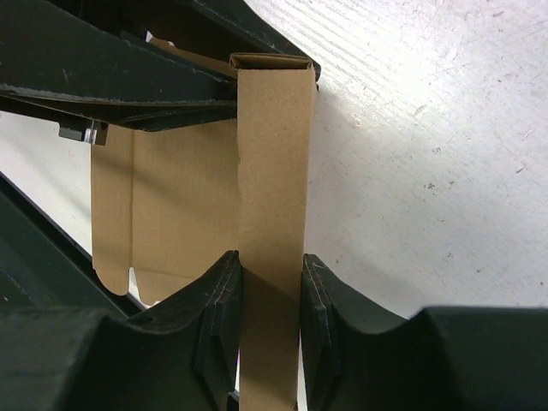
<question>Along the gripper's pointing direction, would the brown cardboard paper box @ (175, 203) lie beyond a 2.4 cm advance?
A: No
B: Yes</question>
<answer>B</answer>
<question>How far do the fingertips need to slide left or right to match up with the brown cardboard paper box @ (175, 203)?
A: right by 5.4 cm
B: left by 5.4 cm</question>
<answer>B</answer>
